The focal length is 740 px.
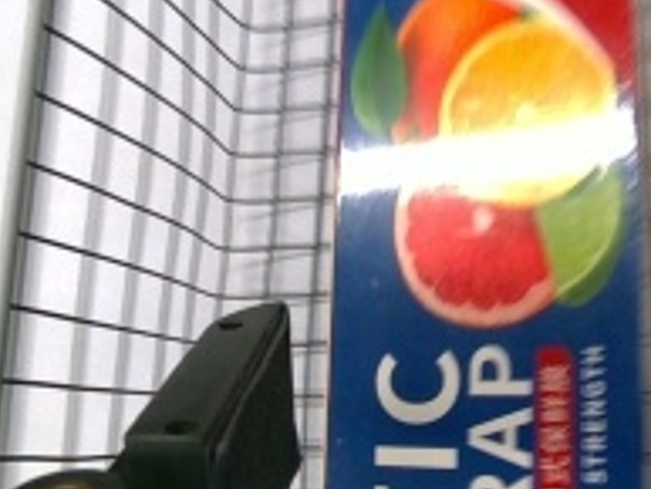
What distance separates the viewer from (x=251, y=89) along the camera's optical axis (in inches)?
8.60

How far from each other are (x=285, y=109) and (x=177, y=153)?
0.121 feet

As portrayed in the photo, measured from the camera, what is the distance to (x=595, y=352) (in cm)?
9.1

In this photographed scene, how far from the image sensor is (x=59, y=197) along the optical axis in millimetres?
244

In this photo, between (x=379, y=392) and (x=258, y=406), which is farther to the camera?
(x=379, y=392)

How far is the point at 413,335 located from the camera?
0.12 metres

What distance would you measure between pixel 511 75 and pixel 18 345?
0.18 meters

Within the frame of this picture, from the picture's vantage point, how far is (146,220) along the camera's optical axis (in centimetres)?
22.5

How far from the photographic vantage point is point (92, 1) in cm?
25.7

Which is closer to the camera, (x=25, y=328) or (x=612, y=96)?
(x=612, y=96)

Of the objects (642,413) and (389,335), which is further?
(389,335)

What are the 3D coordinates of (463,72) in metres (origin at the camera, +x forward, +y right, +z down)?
(0.117, 0.022, -0.027)

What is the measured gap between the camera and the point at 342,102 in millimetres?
119

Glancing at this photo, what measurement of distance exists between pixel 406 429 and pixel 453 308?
0.067ft

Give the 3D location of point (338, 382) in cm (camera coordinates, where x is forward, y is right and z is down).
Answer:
(10.7, 0.2, 2.0)

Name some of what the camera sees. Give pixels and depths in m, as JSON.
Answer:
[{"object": "box", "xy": [484, 406], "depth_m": 0.108}]

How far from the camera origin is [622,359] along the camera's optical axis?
8.7 cm

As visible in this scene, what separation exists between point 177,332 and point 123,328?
0.63 inches
